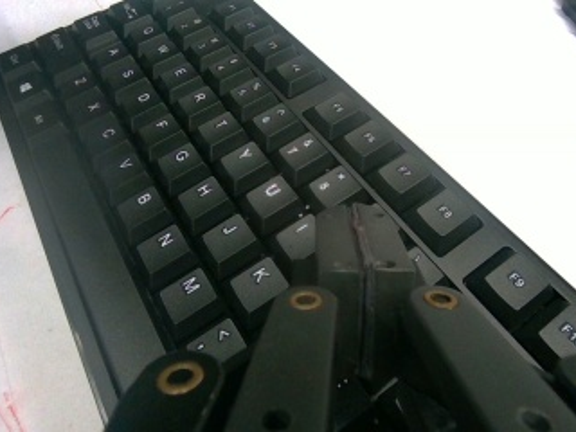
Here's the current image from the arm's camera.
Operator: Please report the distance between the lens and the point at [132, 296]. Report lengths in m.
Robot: 0.121 m
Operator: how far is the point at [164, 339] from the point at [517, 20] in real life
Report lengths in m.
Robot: 0.227 m
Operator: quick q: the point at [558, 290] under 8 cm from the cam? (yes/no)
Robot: No
